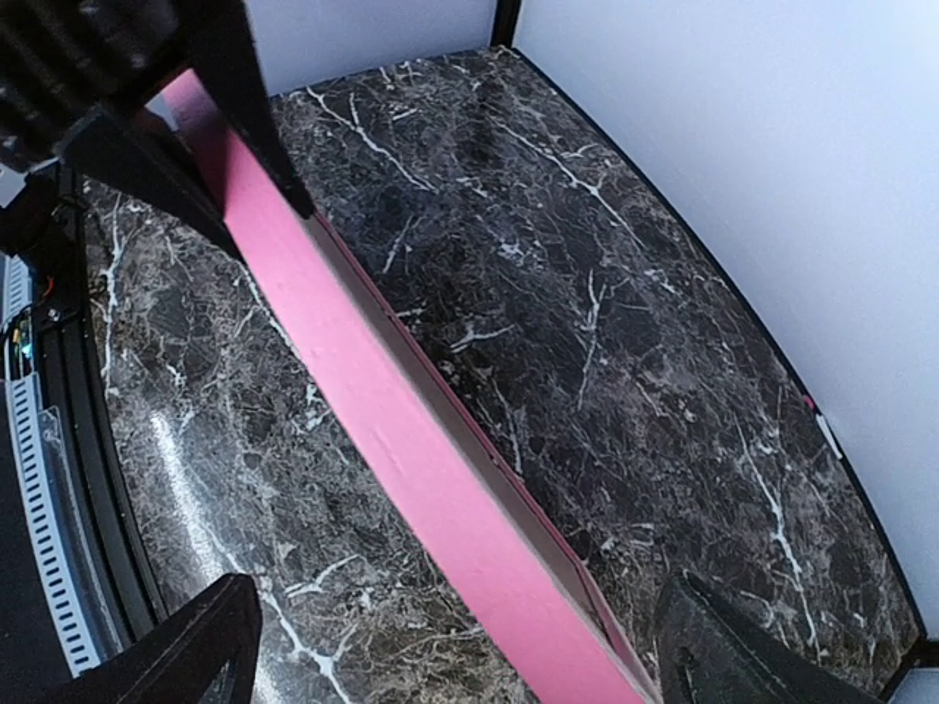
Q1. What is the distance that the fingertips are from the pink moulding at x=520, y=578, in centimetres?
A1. 1.9 cm.

